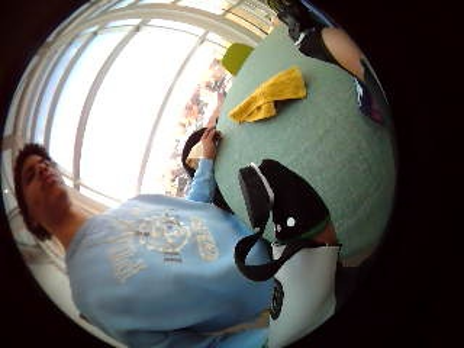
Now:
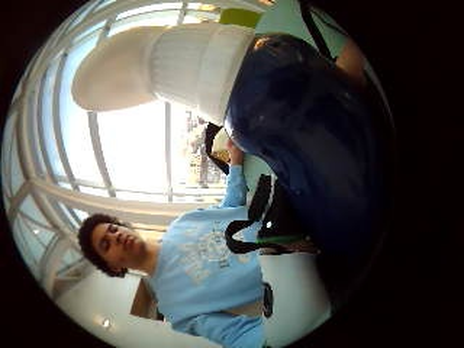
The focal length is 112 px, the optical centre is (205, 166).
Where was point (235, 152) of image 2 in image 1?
[209, 145]
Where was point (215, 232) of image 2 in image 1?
[167, 217]
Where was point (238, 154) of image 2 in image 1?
[212, 147]
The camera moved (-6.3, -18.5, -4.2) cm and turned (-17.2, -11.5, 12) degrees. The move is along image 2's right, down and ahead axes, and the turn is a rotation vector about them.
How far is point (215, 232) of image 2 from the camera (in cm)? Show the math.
Same point in image 1: (167, 217)
Lens distortion: too large to triangulate
Estimated depth ≈ 38.1 cm
